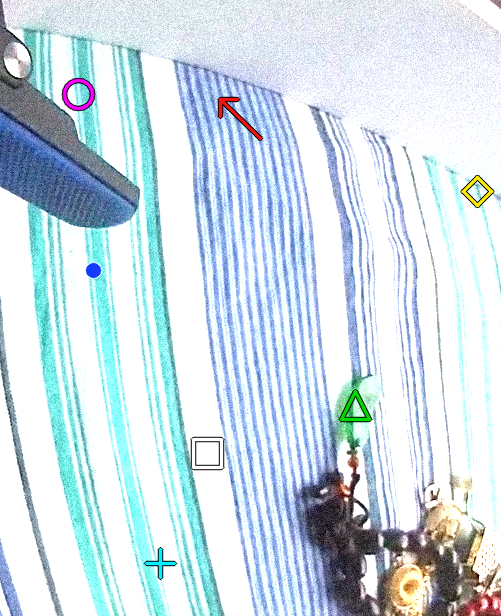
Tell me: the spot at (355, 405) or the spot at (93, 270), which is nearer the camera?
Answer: the spot at (93, 270)
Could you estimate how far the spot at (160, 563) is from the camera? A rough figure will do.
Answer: roughly 18cm
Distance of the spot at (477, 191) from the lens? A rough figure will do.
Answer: roughly 31cm
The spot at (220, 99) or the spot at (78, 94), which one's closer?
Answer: the spot at (78, 94)
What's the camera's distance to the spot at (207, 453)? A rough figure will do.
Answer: roughly 20cm
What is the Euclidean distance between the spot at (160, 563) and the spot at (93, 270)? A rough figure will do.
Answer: roughly 11cm
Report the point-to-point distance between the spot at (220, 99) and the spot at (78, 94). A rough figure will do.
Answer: roughly 6cm
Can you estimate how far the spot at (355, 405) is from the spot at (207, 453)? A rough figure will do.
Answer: roughly 7cm
